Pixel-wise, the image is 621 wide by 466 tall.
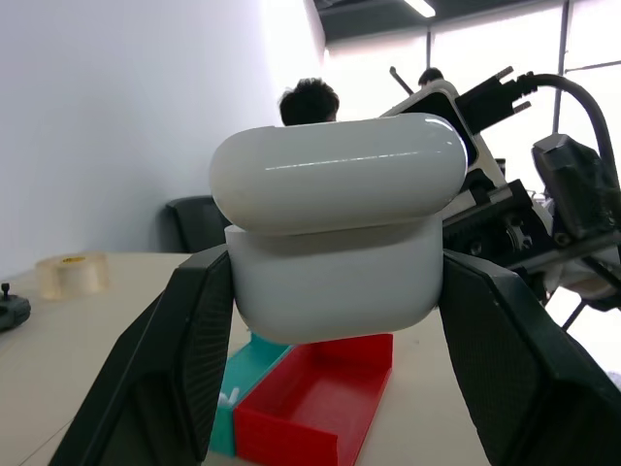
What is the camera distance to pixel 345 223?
0.266 feet

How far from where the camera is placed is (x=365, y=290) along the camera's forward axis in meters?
0.088

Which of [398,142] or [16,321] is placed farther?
[16,321]

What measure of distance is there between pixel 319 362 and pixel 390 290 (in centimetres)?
32.2

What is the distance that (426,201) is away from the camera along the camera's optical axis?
0.079 m

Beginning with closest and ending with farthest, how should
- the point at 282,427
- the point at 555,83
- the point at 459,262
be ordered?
1. the point at 459,262
2. the point at 555,83
3. the point at 282,427

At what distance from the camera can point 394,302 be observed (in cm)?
8.9

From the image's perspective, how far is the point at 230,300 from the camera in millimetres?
92

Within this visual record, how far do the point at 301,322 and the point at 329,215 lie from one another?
0.027 metres

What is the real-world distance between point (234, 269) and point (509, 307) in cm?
5.8

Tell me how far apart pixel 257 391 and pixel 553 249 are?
0.735 feet

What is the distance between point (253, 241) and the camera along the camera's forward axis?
8.6cm

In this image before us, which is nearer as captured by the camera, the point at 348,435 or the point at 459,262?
the point at 459,262

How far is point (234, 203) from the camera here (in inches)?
2.97

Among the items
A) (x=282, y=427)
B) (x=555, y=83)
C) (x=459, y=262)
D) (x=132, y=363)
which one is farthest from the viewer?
(x=282, y=427)

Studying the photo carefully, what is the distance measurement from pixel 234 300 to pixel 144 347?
0.106ft

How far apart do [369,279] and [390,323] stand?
0.040ft

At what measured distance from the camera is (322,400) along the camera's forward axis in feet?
1.104

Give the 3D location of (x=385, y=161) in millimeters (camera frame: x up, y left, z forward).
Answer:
(14, -15, 75)

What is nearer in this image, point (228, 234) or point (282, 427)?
point (228, 234)

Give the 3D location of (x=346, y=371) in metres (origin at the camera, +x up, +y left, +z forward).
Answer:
(-0.136, -0.038, 0.381)

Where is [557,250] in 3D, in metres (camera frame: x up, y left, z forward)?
(-0.007, -0.103, 0.158)

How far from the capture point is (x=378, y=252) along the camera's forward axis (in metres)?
0.087
